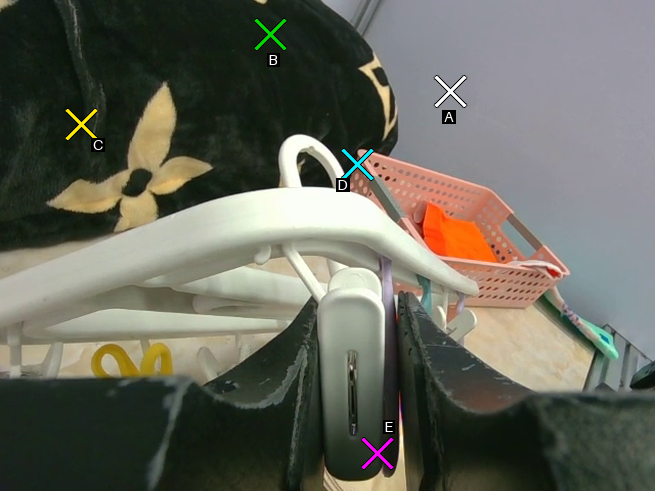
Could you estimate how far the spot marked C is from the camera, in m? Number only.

0.300

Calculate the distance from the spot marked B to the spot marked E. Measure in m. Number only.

0.423

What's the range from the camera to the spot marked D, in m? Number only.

0.574

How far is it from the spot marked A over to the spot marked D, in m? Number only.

0.370

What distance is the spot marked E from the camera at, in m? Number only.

0.104

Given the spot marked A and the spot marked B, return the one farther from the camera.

spot marked A

